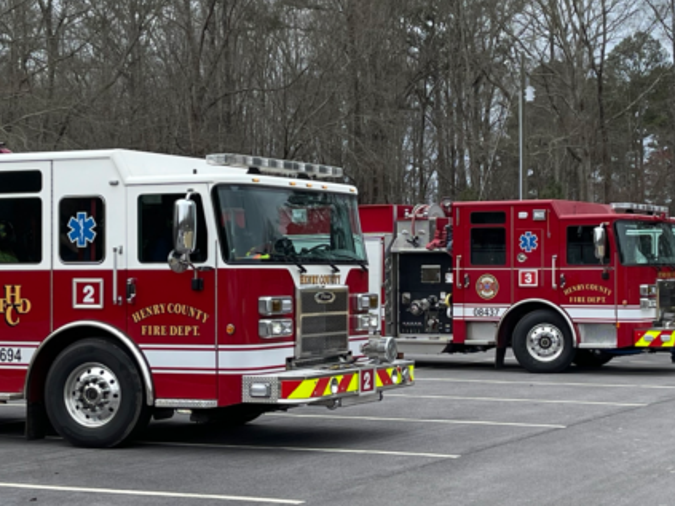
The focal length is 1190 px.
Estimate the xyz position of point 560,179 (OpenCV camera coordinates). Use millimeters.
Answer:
(9548, -3139, 50766)

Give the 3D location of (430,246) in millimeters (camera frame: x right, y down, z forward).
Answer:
(1564, -108, 20132)

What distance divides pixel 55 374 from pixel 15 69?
19.1 m

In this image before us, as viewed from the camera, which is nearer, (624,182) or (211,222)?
(211,222)

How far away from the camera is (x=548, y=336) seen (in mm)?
19251

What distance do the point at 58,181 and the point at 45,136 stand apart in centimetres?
1677

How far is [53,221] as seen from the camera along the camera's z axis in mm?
11356

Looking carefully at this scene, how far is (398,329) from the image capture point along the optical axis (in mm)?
20508

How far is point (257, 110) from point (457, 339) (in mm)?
17741

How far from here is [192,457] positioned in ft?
35.8

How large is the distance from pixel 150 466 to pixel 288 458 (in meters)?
1.23

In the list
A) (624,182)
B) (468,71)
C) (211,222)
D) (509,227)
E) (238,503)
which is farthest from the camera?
(624,182)

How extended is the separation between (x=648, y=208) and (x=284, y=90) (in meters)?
17.5

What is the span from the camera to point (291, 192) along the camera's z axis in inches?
445

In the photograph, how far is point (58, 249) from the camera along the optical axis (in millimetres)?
11359

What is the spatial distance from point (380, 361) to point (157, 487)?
128 inches

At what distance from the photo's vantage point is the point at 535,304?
1933 cm

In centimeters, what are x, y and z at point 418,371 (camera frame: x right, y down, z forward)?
(141, 204, 2058)

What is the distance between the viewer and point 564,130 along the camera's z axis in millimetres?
43634

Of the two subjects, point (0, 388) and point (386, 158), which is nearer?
point (0, 388)

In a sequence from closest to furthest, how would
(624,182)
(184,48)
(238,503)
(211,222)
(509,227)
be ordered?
(238,503), (211,222), (509,227), (184,48), (624,182)

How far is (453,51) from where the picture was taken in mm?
42812
